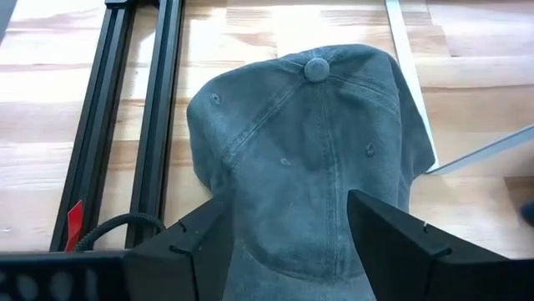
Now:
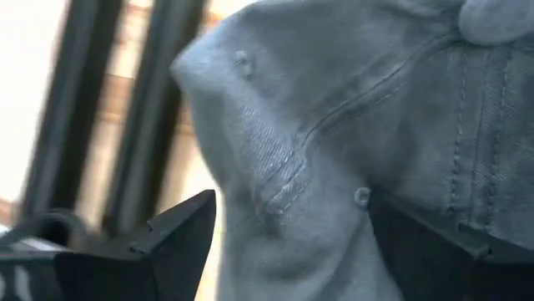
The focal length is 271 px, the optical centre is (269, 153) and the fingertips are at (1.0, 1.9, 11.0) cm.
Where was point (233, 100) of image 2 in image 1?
[210, 117]
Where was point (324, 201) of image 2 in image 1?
[257, 160]
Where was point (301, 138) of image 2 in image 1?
[246, 134]
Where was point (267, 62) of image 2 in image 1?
[226, 97]
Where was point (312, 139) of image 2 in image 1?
[252, 135]
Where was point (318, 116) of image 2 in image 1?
[255, 124]
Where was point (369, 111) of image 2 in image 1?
[280, 115]
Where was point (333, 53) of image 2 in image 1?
[256, 90]
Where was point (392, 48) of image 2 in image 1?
[283, 85]
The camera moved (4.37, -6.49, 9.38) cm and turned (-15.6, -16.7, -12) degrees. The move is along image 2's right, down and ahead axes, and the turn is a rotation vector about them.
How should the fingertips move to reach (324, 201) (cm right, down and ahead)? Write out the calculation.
Match in image 1: (257, 160)
Lens distortion: small
Without the rotation = (257, 160) rotated by (15.6, 16.7, 12) degrees = (345, 90)
Parallax in y = 90 - 201 = -111 px
Pixels from centre = 90 - 153 = -63 px
Depth = (focal length * move down - pixels from centre * move ahead) / parallax = (271 * (-6.49) - (-63) * 9.38) / (-111) = (-1758.79 - (-590.94)) / (-111) = -1167.85 / (-111) = 10.5 cm
Right of the camera = (x - centre x) * depth / focal length = (324 - 269) * 10.5 / 271 = 2.1 cm
Down from the camera = (y - centre y) * depth / focal length = (201 - 153) * 10.5 / 271 = 1.9 cm
Offset = (right, down, depth) - fingertips = (2.1, 1.9, 10.5) - (1.0, 1.9, 11.0) = (1.1, 0.0, -0.5) cm
If I closed now, would that point be between the fingertips? yes
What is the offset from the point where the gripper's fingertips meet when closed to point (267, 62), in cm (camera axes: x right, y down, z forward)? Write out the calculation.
Match in image 1: (226, 97)
Lens distortion: small
Without the rotation = (226, 97) rotated by (15.6, 16.7, 12) degrees = (328, 13)
Parallax in x = 328 - 267 = 61 px
Pixels from centre = 328 - 269 = 59 px
Depth = (focal length * move right - pixels from centre * move ahead) / parallax = (271 * 4.37 - 59 * 9.38) / 61 = (1184.27 - 553.42) / 61 = 630.85 / 61 = 10.3 cm
Right of the camera = (x - centre x) * depth / focal length = (267 - 269) * 10.3 / 271 = -0.1 cm
Down from the camera = (y - centre y) * depth / focal length = (62 - 153) * 10.3 / 271 = -3.5 cm
Offset = (right, down, depth) - fingertips = (-0.1, -3.5, 10.3) - (1.0, 1.9, 11.0) = (-1.1, -5.4, -0.7) cm
If I closed now, would that point be between the fingertips? no
